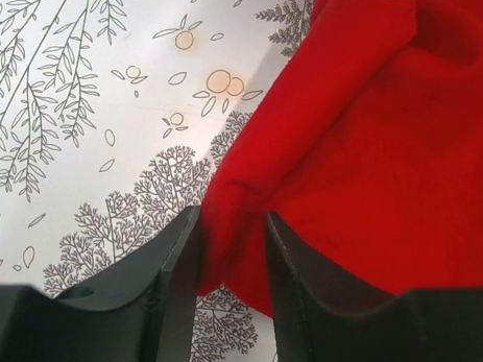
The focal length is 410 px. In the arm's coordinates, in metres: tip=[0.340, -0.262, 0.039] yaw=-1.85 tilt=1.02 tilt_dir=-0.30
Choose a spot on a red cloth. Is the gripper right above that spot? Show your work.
Red cloth: pixel (410, 142)
Going straight down, the gripper lands at: (230, 217)
Error right in the picture ~ 0.064 m
Error up in the picture ~ 0.027 m
Picture right, in the arm's axes = (cos(yaw), sin(yaw)) = (cos(-1.85), sin(-1.85)) = (-0.276, -0.961)
Picture up, in the arm's axes = (-sin(yaw), cos(yaw)) = (0.961, -0.276)
Move = error right * picture right + error up * picture up = 0.064 * (-0.276, -0.961) + 0.027 * (0.961, -0.276) = (0.008, -0.069) m
New position = tip + move = (0.340, -0.262) + (0.008, -0.069) = (0.348, -0.331) m
Distance to move = sqrt(0.008**2 + (-0.069)**2) = 0.069 m
Lined up (within 0.02 m)? 0.069 >= 0.02, so no
